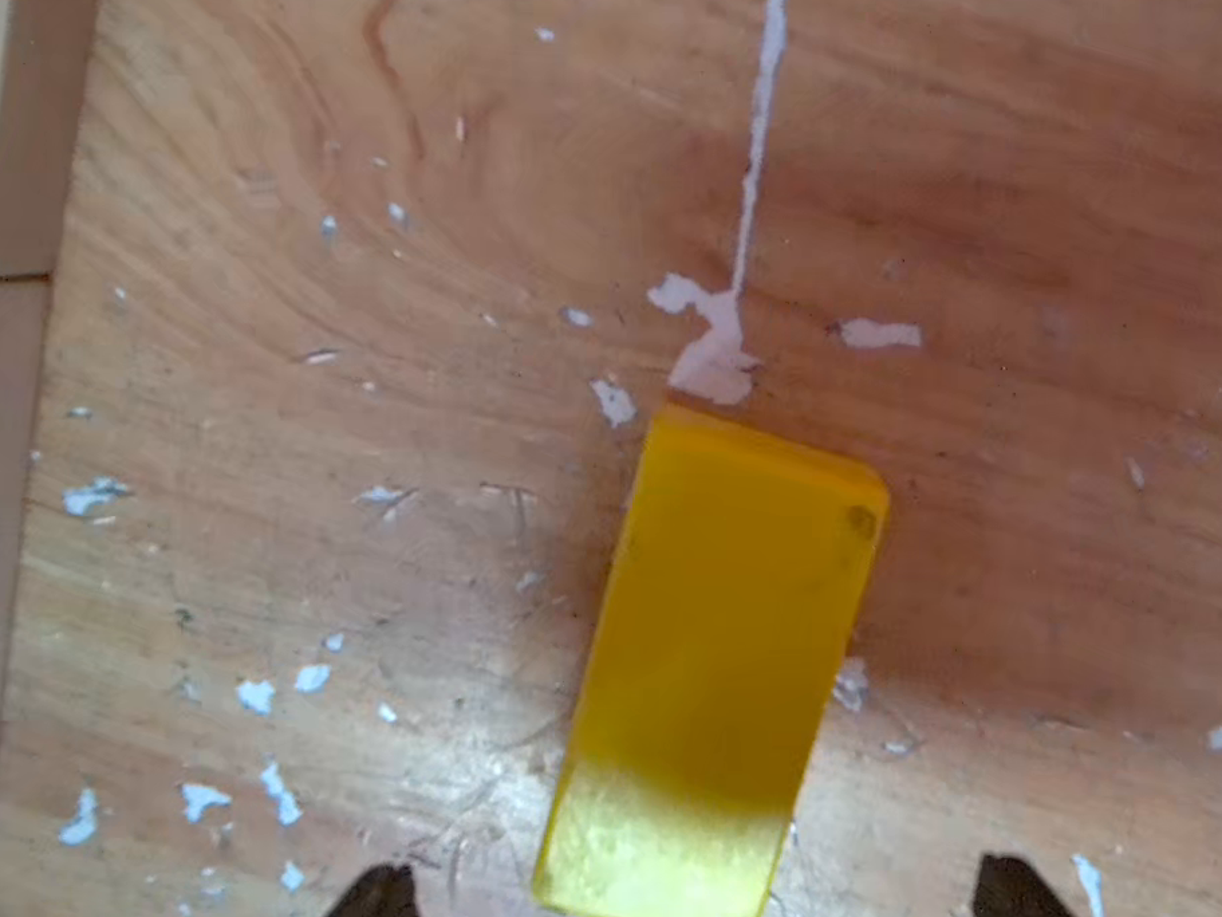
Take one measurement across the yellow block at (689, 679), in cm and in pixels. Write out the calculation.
True size ~ 2.8 cm
Opposite edges: (592, 650), (820, 719)
Size in the image = sqrt((820 - 592)**2 + (719 - 650)**2) = 238 px
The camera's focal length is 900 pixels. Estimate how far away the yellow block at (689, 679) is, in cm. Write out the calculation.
Depth = focal length * true size / size in the image = 900 * 2.8 / 238 = 10.6 cm
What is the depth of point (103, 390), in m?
0.118
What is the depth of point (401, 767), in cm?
12.4
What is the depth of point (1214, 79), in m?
0.107
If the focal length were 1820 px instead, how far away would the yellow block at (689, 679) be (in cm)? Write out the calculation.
Depth = focal length * true size / size in the image = 1820 * 2.8 / 238 = 21.4 cm
